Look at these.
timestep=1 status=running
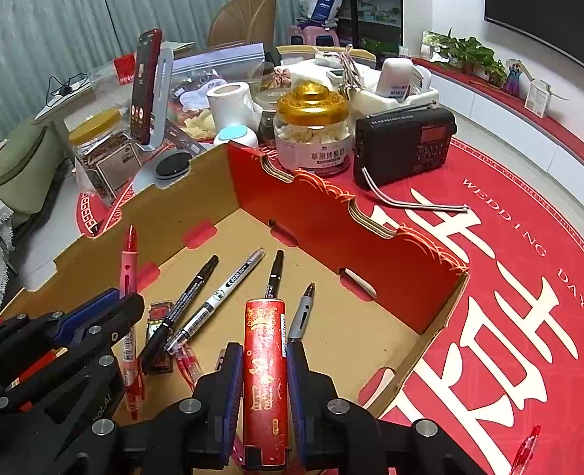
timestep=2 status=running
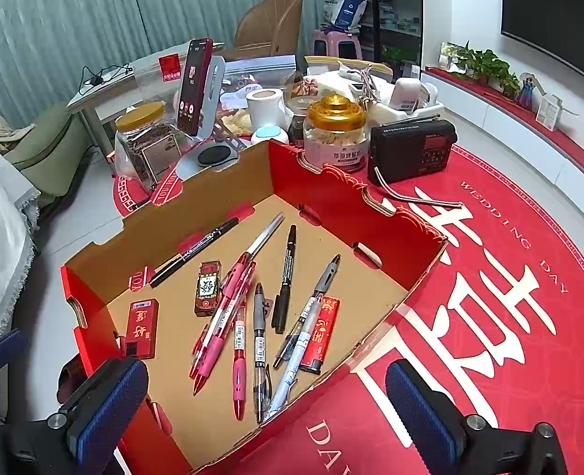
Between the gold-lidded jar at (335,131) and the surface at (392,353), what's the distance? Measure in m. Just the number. 0.30
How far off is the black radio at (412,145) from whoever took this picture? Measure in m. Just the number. 0.38
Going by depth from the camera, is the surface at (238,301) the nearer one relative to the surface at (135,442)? Nope.
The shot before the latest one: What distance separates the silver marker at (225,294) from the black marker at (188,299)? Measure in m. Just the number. 0.04
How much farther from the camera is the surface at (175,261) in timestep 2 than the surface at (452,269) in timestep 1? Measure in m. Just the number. 0.17
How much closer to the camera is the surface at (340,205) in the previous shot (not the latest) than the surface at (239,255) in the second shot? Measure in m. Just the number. 0.13
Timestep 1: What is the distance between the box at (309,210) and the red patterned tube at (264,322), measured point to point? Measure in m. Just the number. 0.14
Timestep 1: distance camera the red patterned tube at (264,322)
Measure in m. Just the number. 0.12
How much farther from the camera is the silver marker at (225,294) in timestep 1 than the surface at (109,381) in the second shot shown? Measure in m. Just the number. 0.16
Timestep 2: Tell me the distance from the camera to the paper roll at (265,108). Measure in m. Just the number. 0.45
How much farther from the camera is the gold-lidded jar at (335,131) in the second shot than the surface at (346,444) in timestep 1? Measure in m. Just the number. 0.34
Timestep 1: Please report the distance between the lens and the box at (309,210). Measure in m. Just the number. 0.24
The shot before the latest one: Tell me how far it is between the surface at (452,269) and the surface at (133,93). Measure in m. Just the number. 0.43
